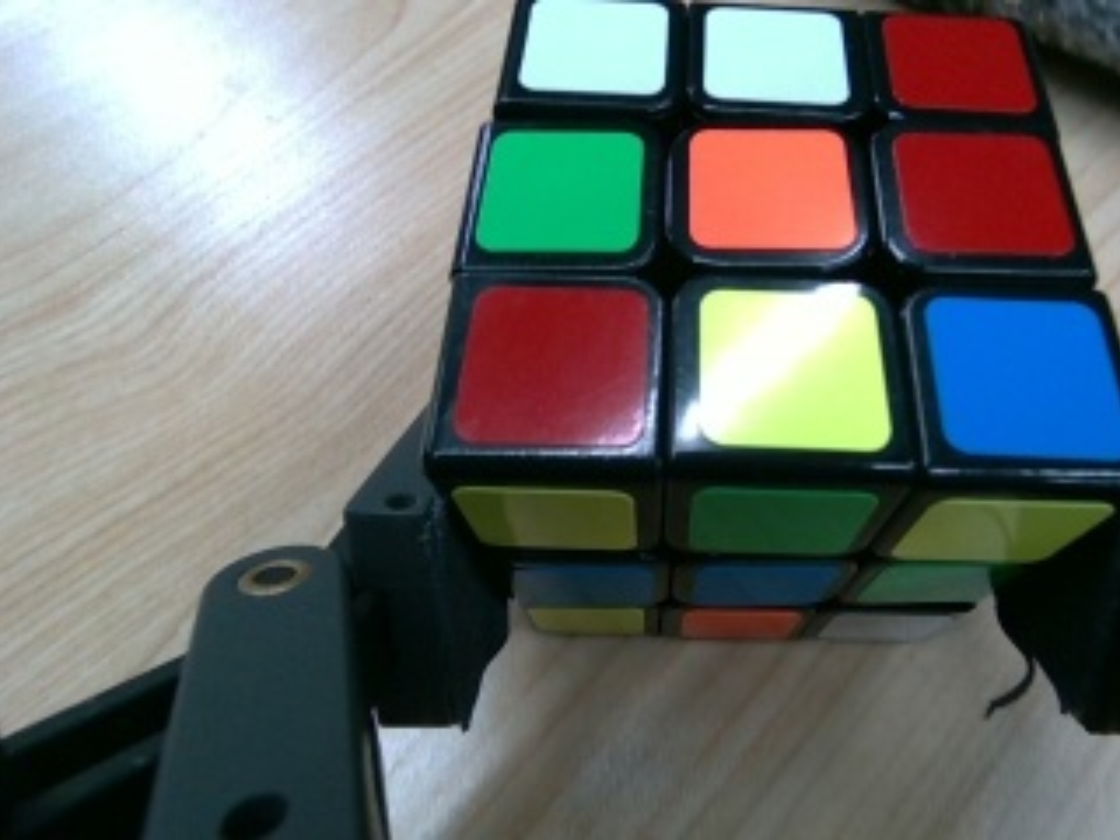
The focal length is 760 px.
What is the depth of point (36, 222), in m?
0.14
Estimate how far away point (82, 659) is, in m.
0.10
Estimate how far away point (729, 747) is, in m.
0.10
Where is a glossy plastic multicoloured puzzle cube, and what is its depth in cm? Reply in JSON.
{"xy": [789, 411], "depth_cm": 5.7}
